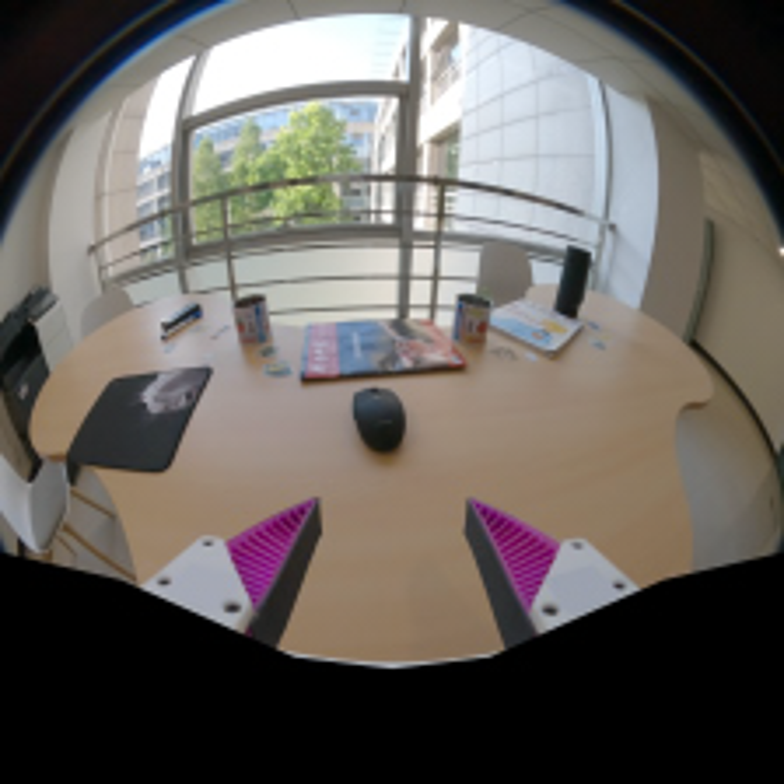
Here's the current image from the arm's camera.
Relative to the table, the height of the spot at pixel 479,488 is 0.000 metres.
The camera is 0.276 metres above the table.
